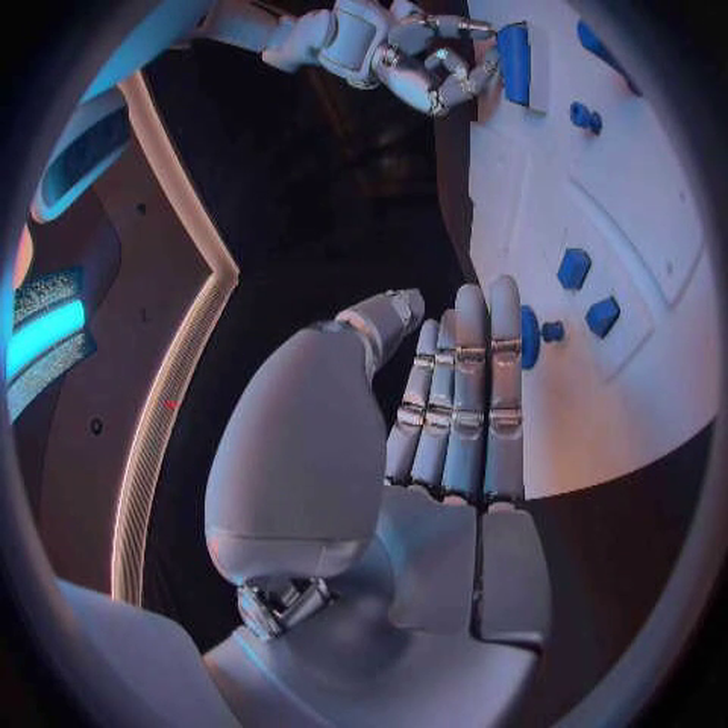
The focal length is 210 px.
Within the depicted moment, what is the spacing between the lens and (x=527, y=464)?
0.635 feet

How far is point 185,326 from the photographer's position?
39.51 inches

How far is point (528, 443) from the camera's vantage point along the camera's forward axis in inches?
7.69

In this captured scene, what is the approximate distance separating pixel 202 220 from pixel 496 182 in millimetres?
1761

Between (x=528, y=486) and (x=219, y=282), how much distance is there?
1672 millimetres

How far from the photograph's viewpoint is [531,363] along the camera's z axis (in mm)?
180

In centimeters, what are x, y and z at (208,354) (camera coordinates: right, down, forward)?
(-98.2, -4.4, 105.8)

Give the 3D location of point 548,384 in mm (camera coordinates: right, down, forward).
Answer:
(181, 17, 157)

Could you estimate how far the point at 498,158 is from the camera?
0.176m

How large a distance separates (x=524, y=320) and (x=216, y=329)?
1.498 metres

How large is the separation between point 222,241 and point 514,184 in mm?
1697

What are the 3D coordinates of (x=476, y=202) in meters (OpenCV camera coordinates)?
(0.187, -0.219, 0.280)

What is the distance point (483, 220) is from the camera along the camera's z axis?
0.896 ft

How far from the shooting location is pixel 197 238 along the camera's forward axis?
107.0 cm

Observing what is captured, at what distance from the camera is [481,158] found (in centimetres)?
21.7

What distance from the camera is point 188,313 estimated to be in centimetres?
103.5
